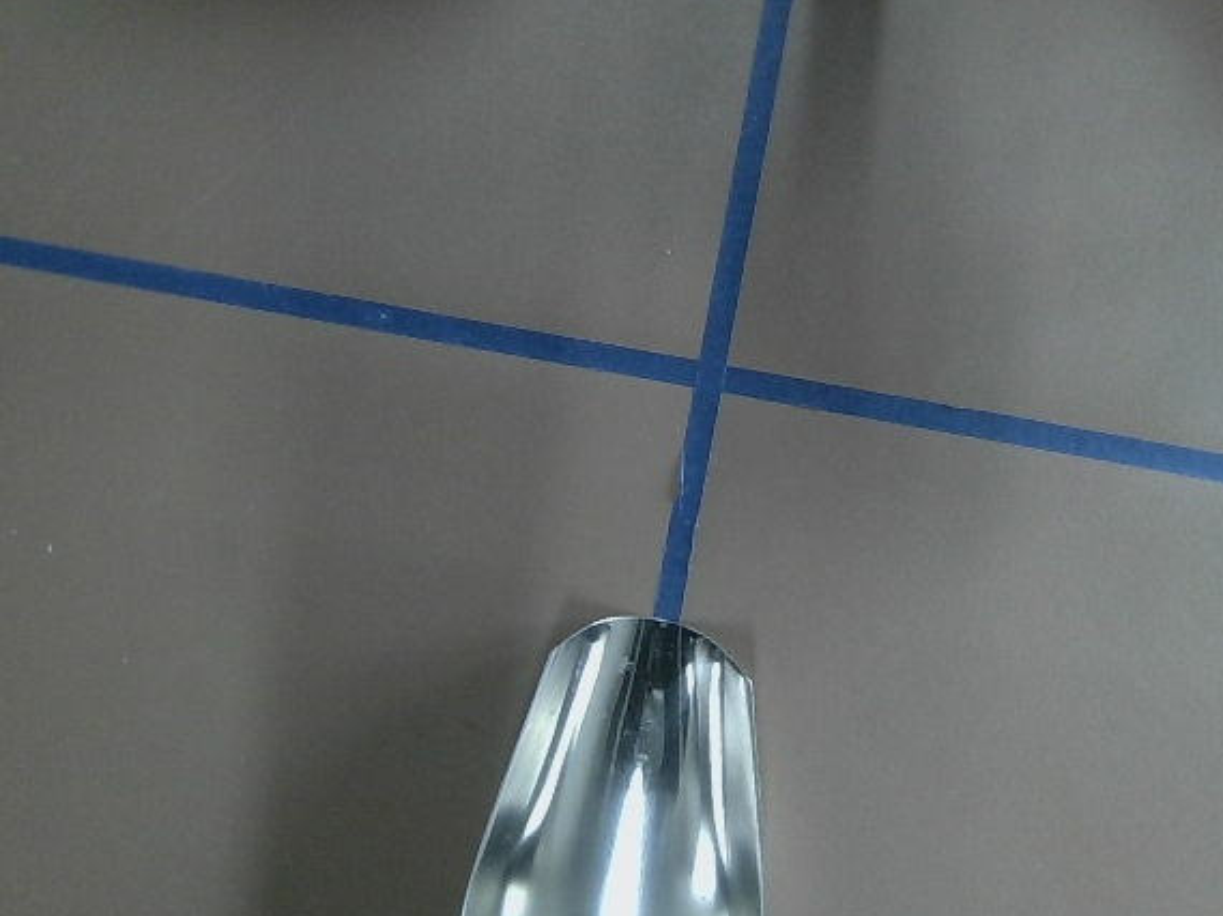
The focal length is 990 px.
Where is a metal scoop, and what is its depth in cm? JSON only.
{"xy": [613, 906], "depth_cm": 32.9}
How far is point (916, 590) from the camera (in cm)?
36.0
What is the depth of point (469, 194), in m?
0.354
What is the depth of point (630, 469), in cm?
35.7
